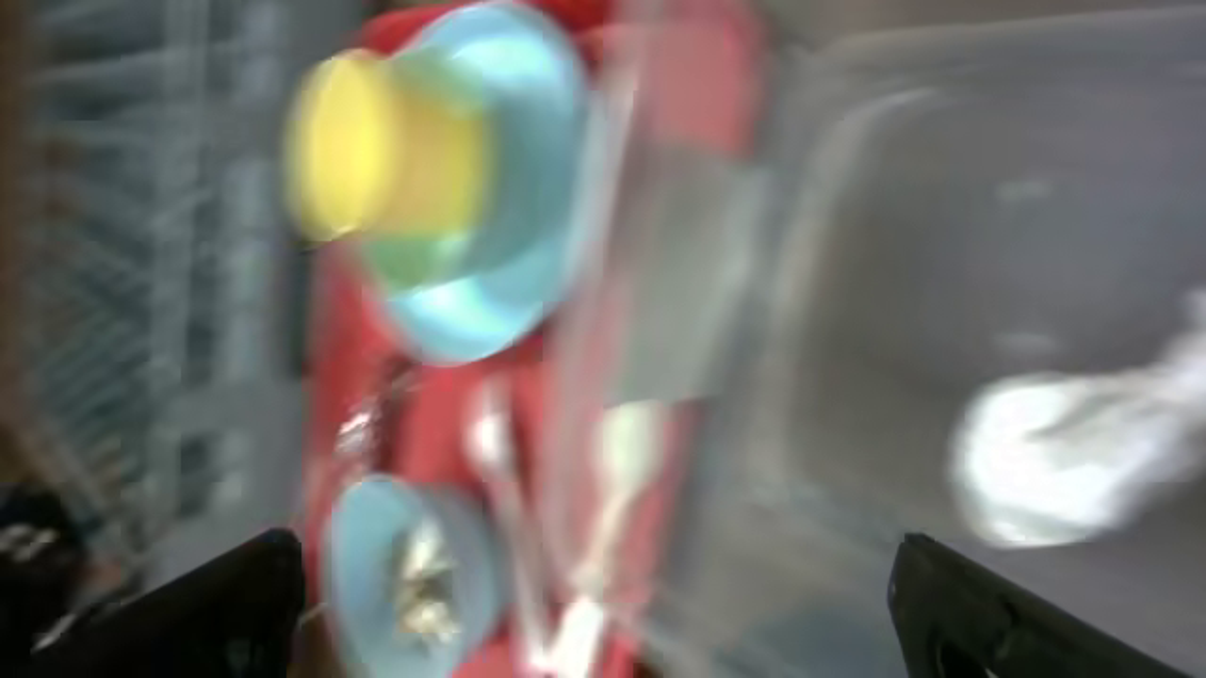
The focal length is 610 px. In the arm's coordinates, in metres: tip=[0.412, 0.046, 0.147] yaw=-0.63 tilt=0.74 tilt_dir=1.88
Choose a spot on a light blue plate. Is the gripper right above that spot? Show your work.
Light blue plate: at (383, 507)
Going straight down, the gripper lands at: (853, 430)
Gap right in the image ≈ -0.266 m
Gap up in the image ≈ -0.074 m
Image right, in the arm's axes = (cos(yaw), sin(yaw)) = (cos(-0.63), sin(-0.63)) = (0.808, -0.589)
Image up, in the arm's axes = (-sin(yaw), cos(yaw)) = (0.589, 0.808)
Move = gap right × image right + gap up × image up = -0.266 × (0.808, -0.589) + (-0.074) × (0.589, 0.808) = (-0.259, 0.097) m
Goal = tip + move = (0.412, 0.046) + (-0.259, 0.097) = (0.153, 0.143) m
Length of the move = √((-0.259)² + 0.097²) = 0.277 m
Lined up (within 0.02 m)? 0.277 ≥ 0.02, so no
